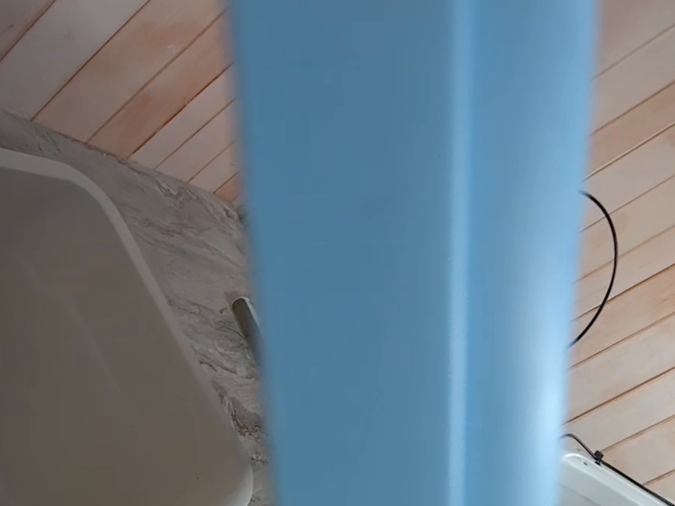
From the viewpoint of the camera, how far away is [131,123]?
0.74m

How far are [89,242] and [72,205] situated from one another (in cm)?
2.4

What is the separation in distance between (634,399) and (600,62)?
521mm

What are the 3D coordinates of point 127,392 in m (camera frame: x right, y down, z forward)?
(-0.141, 0.092, 0.372)

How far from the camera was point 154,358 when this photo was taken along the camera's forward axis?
370mm

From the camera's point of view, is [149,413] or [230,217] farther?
[230,217]

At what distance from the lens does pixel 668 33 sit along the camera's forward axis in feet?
2.68

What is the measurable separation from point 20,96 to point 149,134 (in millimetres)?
163

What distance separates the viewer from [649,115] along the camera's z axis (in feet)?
2.67

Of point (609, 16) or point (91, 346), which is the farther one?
point (609, 16)

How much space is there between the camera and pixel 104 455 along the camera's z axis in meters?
0.37

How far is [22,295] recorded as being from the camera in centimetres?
39.3

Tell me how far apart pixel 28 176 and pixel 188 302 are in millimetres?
388

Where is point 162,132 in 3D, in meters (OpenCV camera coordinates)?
(-0.227, -0.142, 0.784)

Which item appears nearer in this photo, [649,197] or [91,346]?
[91,346]

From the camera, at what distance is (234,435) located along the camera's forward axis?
359 mm

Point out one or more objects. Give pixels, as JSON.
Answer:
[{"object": "lid", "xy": [414, 273]}]

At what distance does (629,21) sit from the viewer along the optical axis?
2.762ft
